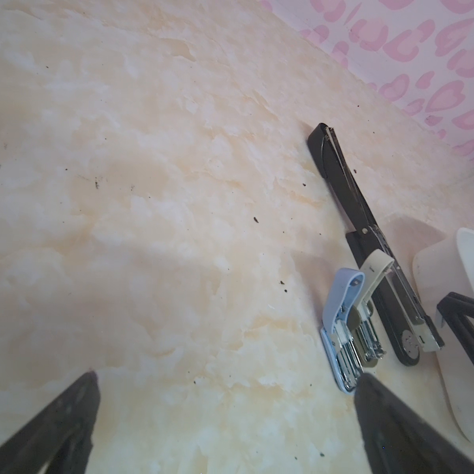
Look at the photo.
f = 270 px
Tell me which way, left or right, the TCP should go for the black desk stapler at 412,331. right
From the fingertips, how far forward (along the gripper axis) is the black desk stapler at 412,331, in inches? 5.8 inches
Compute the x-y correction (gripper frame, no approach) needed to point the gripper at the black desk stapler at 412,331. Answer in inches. right 8.0 inches; down 4.9 inches
